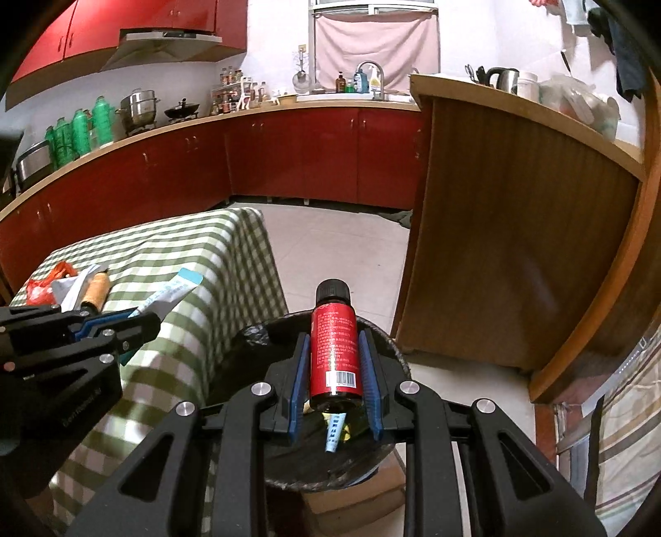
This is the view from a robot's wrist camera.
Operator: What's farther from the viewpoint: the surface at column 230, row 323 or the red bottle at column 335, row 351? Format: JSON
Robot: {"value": "surface at column 230, row 323"}
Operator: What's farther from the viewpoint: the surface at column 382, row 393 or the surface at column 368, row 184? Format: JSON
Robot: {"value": "surface at column 368, row 184"}
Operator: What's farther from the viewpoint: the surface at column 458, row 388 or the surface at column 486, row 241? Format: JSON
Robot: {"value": "surface at column 458, row 388"}
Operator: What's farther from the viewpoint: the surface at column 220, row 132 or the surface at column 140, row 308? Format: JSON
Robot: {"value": "surface at column 220, row 132"}
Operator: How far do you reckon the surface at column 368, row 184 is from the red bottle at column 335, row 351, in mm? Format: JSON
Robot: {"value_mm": 1602}
